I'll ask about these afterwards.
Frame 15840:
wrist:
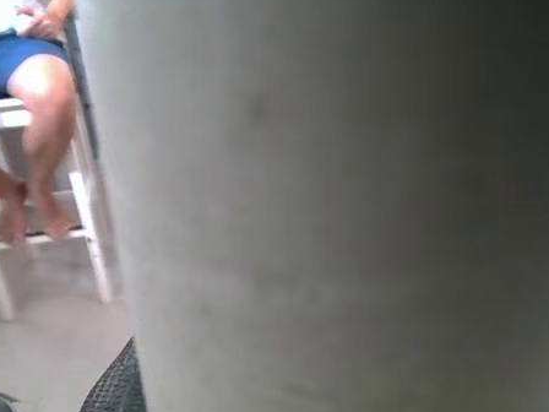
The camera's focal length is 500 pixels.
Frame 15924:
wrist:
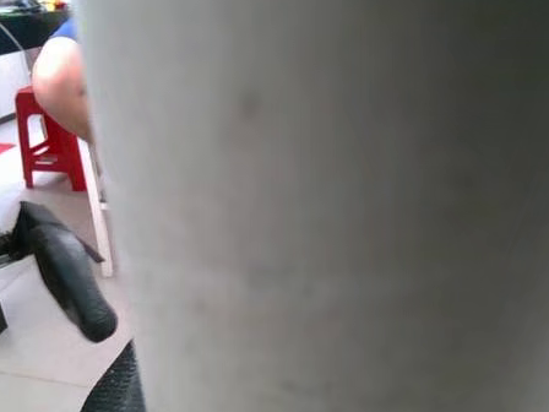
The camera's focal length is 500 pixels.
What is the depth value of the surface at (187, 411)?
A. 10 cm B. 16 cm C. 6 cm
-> C
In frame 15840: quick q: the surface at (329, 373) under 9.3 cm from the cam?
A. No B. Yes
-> B
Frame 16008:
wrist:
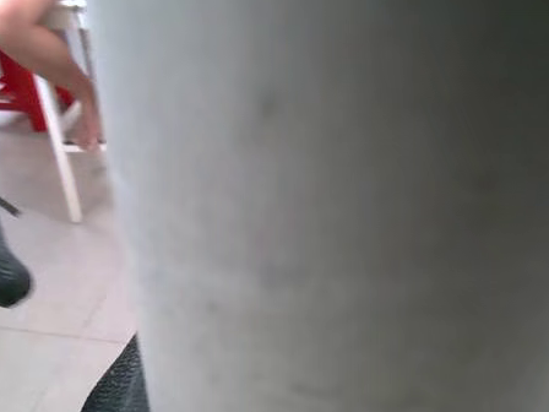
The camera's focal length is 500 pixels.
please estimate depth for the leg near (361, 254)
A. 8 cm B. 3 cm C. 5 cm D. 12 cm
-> C
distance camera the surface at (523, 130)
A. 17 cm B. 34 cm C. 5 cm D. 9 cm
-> C
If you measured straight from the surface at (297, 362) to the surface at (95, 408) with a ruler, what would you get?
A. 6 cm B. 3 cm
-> B
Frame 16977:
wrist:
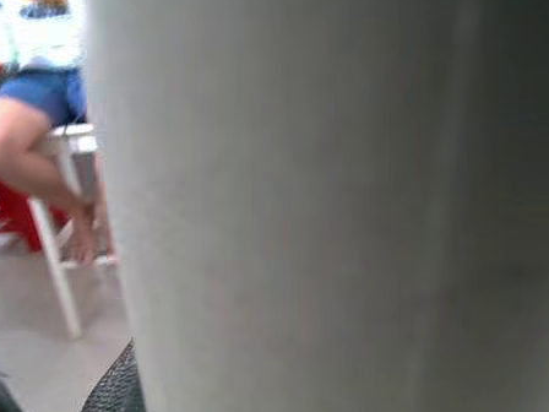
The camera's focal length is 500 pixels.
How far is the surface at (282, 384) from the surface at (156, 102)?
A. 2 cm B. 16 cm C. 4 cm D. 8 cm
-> C
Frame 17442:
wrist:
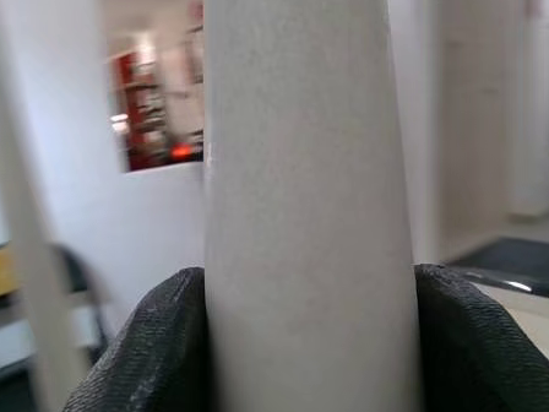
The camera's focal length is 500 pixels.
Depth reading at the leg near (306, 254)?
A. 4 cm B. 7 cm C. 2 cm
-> B
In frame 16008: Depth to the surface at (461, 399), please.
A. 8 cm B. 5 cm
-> B
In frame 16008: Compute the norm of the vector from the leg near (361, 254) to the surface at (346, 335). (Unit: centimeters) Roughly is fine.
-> 1 cm
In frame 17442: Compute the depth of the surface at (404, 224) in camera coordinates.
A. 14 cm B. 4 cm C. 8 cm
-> C
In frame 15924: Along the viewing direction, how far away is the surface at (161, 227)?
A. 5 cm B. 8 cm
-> A
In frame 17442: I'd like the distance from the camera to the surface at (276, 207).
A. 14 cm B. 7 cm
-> B
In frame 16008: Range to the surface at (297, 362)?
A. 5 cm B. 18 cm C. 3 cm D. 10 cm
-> A
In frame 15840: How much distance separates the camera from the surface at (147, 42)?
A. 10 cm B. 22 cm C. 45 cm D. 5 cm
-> D
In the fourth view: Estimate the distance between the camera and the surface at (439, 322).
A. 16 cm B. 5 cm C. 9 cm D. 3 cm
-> B
